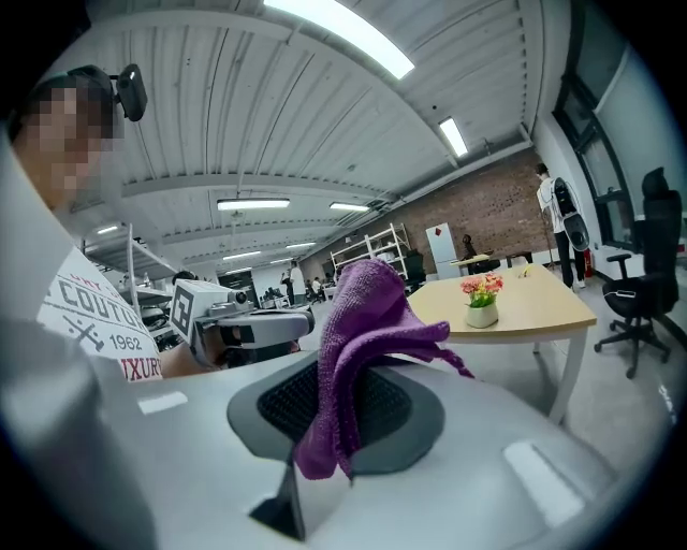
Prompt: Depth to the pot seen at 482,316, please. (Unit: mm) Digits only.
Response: 499

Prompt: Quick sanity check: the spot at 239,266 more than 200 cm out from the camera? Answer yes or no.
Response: yes

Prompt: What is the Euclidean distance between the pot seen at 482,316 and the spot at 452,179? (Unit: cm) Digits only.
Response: 442.4

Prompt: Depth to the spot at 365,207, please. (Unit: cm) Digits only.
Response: 406.1

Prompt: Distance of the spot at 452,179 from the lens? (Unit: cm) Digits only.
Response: 327.9

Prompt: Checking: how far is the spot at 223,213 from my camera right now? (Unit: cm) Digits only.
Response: 297.0

